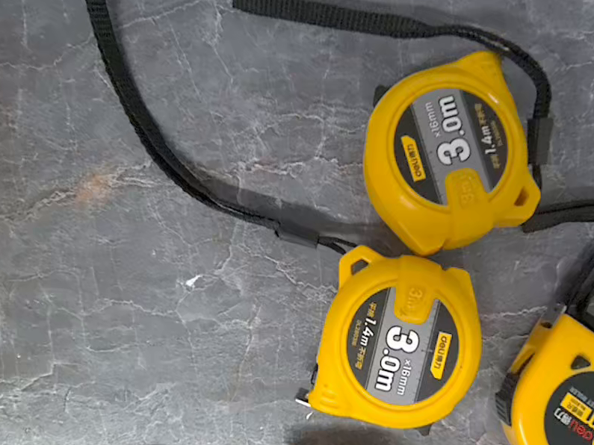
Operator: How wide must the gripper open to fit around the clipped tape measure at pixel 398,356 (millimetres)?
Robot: 58 millimetres.
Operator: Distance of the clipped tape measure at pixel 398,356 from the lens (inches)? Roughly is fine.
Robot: 7 inches.
